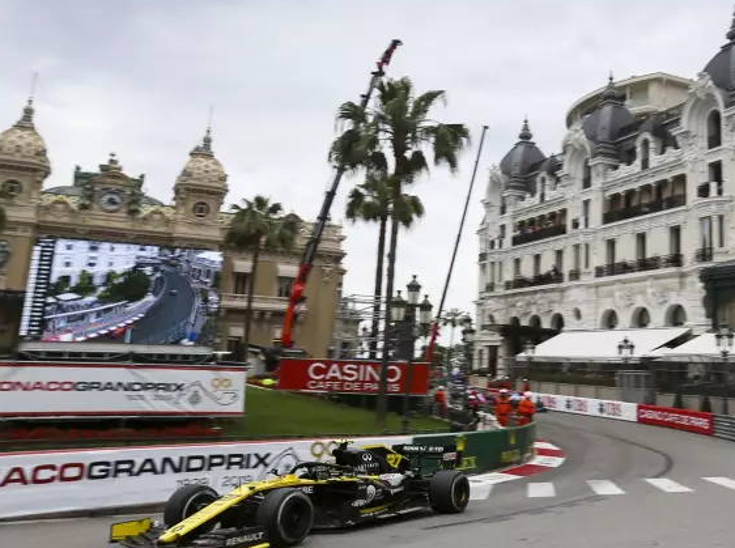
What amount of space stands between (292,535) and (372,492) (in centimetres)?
172

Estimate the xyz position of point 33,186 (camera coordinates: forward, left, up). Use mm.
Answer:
(46991, 23578, 6187)

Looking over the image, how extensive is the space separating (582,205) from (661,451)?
28335mm

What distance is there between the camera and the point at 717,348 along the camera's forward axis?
1242 inches

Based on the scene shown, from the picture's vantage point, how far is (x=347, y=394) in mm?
25874

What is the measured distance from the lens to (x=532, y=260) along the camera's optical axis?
51665 mm

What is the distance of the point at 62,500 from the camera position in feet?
35.0

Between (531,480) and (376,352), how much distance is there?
46.4 feet

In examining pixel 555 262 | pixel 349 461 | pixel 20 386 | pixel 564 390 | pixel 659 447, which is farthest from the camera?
pixel 555 262

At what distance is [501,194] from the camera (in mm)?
58271

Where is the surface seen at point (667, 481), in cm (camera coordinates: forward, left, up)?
(1555, -700, -485)

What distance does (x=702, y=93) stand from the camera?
3780cm

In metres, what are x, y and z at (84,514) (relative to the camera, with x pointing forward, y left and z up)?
(10.80, 4.56, -3.88)

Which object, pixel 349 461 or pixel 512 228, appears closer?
pixel 349 461

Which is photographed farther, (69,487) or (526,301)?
(526,301)

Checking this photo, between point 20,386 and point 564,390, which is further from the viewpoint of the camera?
point 564,390

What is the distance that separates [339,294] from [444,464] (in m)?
42.3

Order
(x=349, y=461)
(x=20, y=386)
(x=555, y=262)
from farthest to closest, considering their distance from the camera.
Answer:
(x=555, y=262) > (x=20, y=386) > (x=349, y=461)

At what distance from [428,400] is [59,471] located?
16780 mm

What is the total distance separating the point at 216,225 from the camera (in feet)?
163

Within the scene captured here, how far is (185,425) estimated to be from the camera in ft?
56.1

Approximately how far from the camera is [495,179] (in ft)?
193

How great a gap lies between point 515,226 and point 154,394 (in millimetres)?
43628
